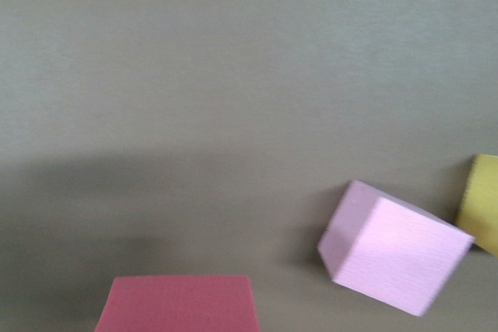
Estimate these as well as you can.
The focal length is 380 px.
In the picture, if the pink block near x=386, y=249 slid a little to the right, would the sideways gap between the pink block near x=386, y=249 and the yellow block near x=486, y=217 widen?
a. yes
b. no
b. no
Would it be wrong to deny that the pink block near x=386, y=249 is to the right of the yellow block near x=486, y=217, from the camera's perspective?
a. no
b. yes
a. no
